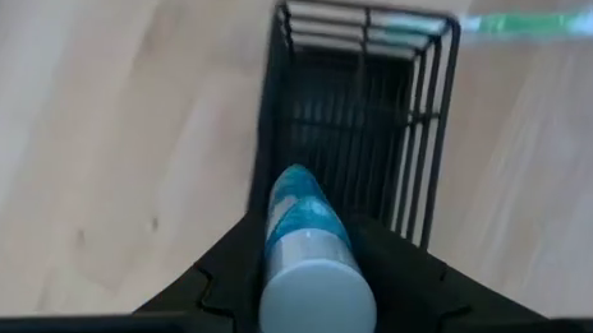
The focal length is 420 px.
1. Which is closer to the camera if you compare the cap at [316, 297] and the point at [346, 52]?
The cap at [316, 297] is nearer the lens.
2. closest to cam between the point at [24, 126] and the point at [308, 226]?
The point at [308, 226], I think.
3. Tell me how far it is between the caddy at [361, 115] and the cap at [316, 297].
~7 inches
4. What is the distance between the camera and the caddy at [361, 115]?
The depth is 10 inches.
